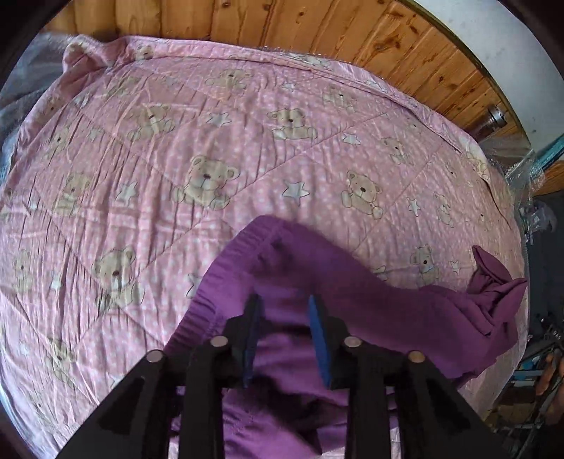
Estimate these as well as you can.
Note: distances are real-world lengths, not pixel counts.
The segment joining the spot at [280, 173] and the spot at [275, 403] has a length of 208 mm.
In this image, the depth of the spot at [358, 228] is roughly 223 mm.
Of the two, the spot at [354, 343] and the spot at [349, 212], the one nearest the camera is the spot at [354, 343].
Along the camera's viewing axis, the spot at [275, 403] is 124 mm out.
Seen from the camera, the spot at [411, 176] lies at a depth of 276 mm.
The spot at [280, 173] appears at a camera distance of 215 mm.
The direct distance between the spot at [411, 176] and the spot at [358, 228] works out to 152 mm.
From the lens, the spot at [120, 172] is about 170 mm away.
